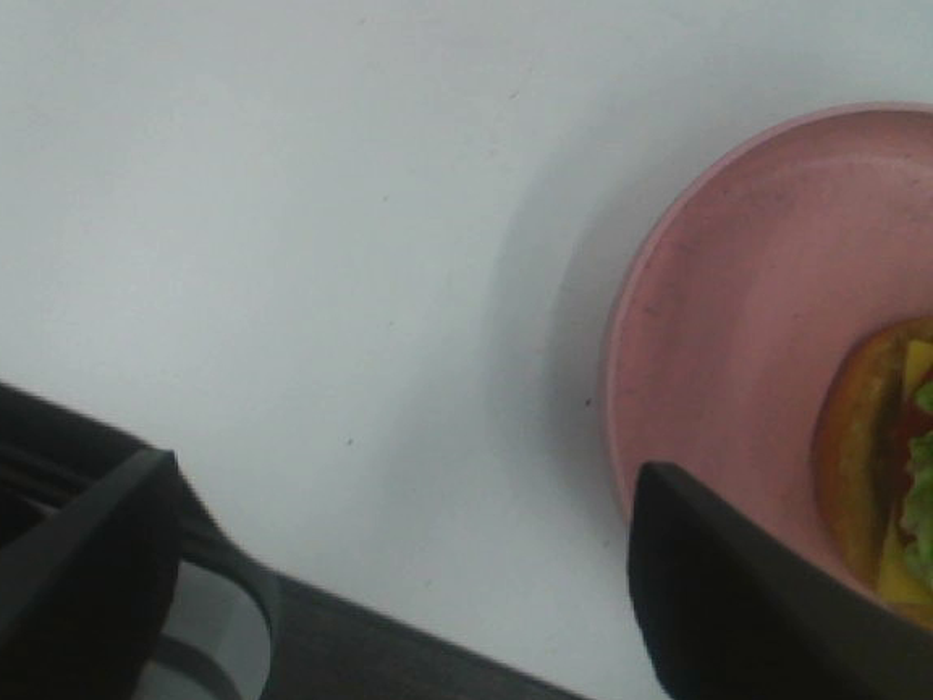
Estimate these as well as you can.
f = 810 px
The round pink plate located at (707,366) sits 17.5 cm from the gripper's fingertips.
